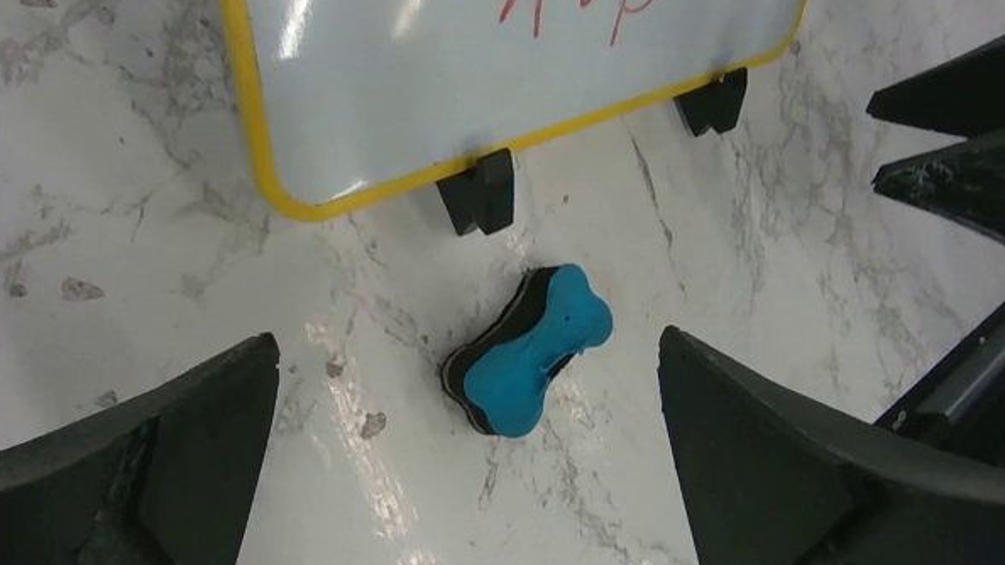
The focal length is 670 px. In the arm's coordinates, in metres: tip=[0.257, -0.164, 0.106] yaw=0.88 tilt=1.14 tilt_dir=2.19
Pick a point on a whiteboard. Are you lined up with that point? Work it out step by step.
Whiteboard: pixel (432, 10)
Where the gripper would land if lowered vertically: (336, 363)
Gap right in the picture ≈ 0.006 m
Gap up in the picture ≈ 0.104 m
Picture right, in the arm's axes = (cos(yaw), sin(yaw)) = (cos(0.88), sin(0.88)) = (0.637, 0.771)
Picture up, in the arm's axes = (-sin(yaw), cos(yaw)) = (-0.771, 0.637)
Move = gap right · picture right + gap up · picture up = 0.006 · (0.637, 0.771) + 0.104 · (-0.771, 0.637) = (-0.076, 0.071) m
New position = tip + move = (0.257, -0.164) + (-0.076, 0.071) = (0.181, -0.093) m
Length of the move = √((-0.076)² + 0.071²) = 0.104 m
Lined up (within 0.02 m)? 0.104 ≥ 0.02, so no
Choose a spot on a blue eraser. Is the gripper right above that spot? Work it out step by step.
Blue eraser: pixel (499, 378)
Where the gripper would land if lowered vertically: (336, 363)
Gap right in the picture ≈ 0.055 m
Gap up in the picture ≈ -0.005 m
Picture right, in the arm's axes = (cos(yaw), sin(yaw)) = (cos(0.88), sin(0.88)) = (0.637, 0.771)
Picture up, in the arm's axes = (-sin(yaw), cos(yaw)) = (-0.771, 0.637)
Move = gap right · picture right + gap up · picture up = 0.055 · (0.637, 0.771) + (-0.005) · (-0.771, 0.637) = (0.039, 0.039) m
New position = tip + move = (0.257, -0.164) + (0.039, 0.039) = (0.296, -0.125) m
Length of the move = √(0.039² + 0.039²) = 0.055 m
Lined up (within 0.02 m)? 0.055 ≥ 0.02, so no
